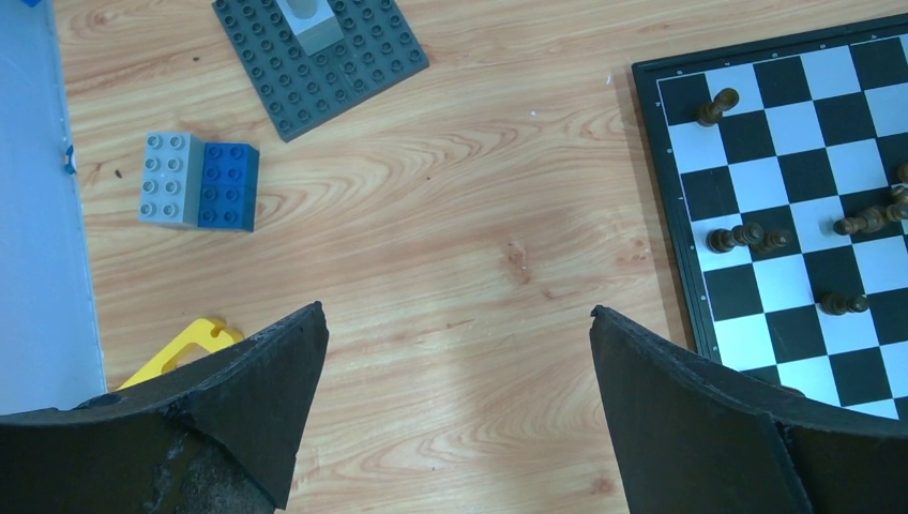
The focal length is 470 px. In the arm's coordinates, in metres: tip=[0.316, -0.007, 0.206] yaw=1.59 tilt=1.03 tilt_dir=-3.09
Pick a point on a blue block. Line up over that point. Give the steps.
Blue block: pixel (231, 157)
Spot straight below the gripper: (473, 321)
Gap right in the image ≈ -0.177 m
Gap up in the image ≈ 0.116 m
Image right, in the arm's axes = (cos(yaw), sin(yaw)) = (cos(1.59), sin(1.59)) = (-0.019, 1.000)
Image up, in the arm's axes = (-sin(yaw), cos(yaw)) = (-1.000, -0.019)
Move = gap right × image right + gap up × image up = -0.177 × (-0.019, 1.000) + 0.116 × (-1.000, -0.019) = (-0.113, -0.179) m
New position = tip + move = (0.316, -0.007) + (-0.113, -0.179) = (0.203, -0.186) m
Distance to move = √((-0.113)² + (-0.179)²) = 0.212 m
Lined up to begin with (within 0.02 m)? 0.212 ≥ 0.02, so no
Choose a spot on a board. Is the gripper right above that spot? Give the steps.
Board: pixel (789, 166)
Spot straight below the gripper: (473, 321)
Gap right in the image ≈ 0.224 m
Gap up in the image ≈ 0.112 m
Image right, in the arm's axes = (cos(yaw), sin(yaw)) = (cos(1.59), sin(1.59)) = (-0.019, 1.000)
Image up, in the arm's axes = (-sin(yaw), cos(yaw)) = (-1.000, -0.019)
Move = gap right × image right + gap up × image up = 0.224 × (-0.019, 1.000) + 0.112 × (-1.000, -0.019) = (-0.116, 0.222) m
New position = tip + move = (0.316, -0.007) + (-0.116, 0.222) = (0.200, 0.215) m
Distance to move = √((-0.116)² + 0.222²) = 0.250 m
Lined up (within 0.02 m)? 0.250 ≥ 0.02, so no
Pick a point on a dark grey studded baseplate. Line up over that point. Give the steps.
Dark grey studded baseplate: pixel (311, 86)
Spot straight below the gripper: (473, 321)
Gap right in the image ≈ -0.127 m
Gap up in the image ≈ 0.177 m
Image right, in the arm's axes = (cos(yaw), sin(yaw)) = (cos(1.59), sin(1.59)) = (-0.019, 1.000)
Image up, in the arm's axes = (-sin(yaw), cos(yaw)) = (-1.000, -0.019)
Move = gap right × image right + gap up × image up = -0.127 × (-0.019, 1.000) + 0.177 × (-1.000, -0.019) = (-0.175, -0.130) m
New position = tip + move = (0.316, -0.007) + (-0.175, -0.130) = (0.141, -0.137) m
Distance to move = √((-0.175)² + (-0.130)²) = 0.218 m
Lined up to begin with (within 0.02 m)? 0.218 ≥ 0.02, so no
